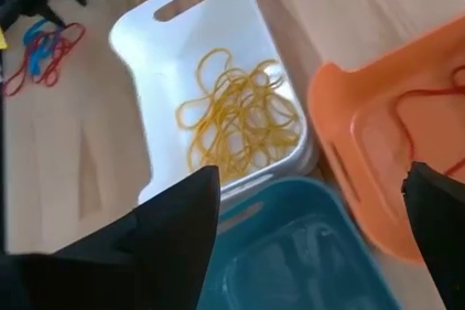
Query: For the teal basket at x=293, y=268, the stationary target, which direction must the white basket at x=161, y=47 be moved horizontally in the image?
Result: right
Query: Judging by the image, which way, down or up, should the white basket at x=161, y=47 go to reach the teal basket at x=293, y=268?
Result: down
